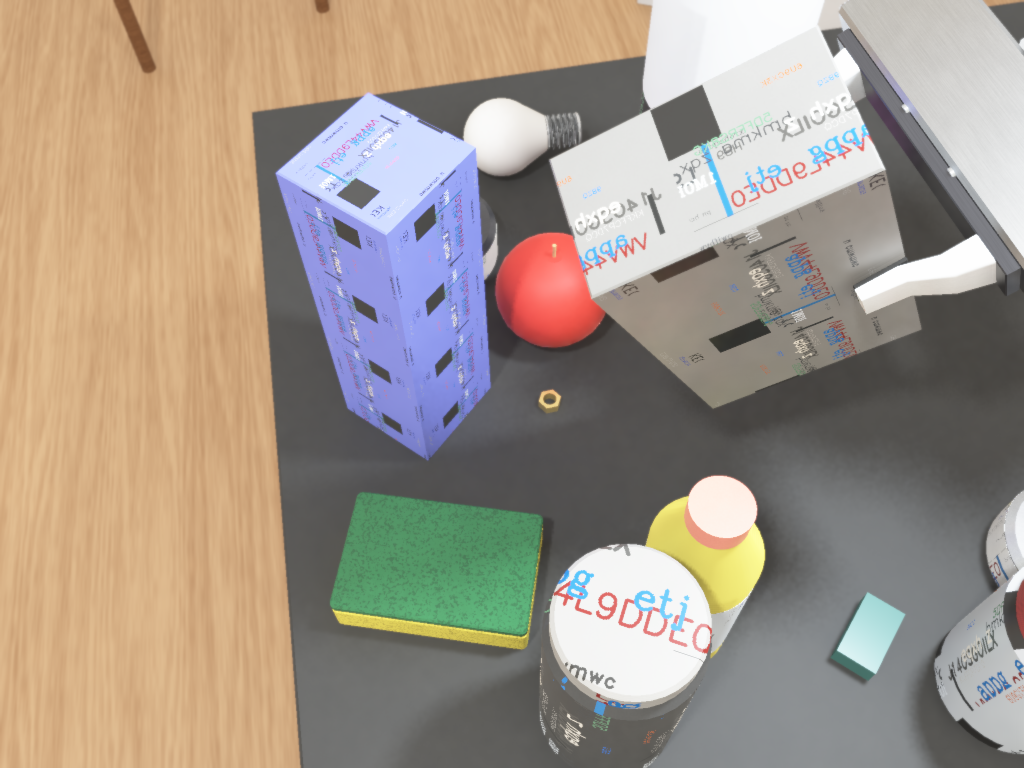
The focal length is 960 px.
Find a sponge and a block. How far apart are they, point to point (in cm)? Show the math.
Sponge: pixel (439, 570), depth ≈ 53.8 cm
Block: pixel (867, 636), depth ≈ 53.0 cm
Offset across the image ≈ 24.0 cm
Depth offset = 53.8 - 53.0 = 0.8 cm
Distance = sqrt(offset across the image^2 + depth offset^2) = sqrt(24.0^2 + 0.8^2) = 24.0 cm
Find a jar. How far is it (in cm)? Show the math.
Position in the image: (621, 656)
Opposite edges: (541, 653), (709, 660)
Size in pixels = sqrt((709 - 541)^2 + (660 - 653)^2) = 168 px
Physical size ≈ 7.0 cm
Depth = focal length * physical size / size in pixels = 960 * 7.0 / 168 = 40.0 cm
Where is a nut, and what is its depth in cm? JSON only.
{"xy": [549, 395], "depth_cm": 62.8}
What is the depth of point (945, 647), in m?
0.519
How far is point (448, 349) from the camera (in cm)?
54.7
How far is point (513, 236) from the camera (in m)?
0.707
